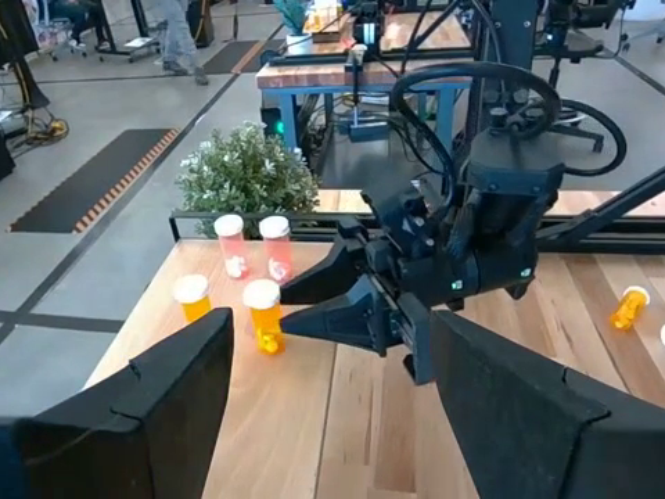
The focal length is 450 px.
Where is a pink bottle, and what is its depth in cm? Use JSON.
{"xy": [230, 223], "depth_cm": 42.3}
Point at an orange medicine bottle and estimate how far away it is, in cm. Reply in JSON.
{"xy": [636, 297], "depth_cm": 54.1}
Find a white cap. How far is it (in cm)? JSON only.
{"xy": [261, 291], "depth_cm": 33.8}
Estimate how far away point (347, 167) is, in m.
2.46
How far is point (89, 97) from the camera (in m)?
4.34
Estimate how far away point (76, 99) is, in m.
4.32
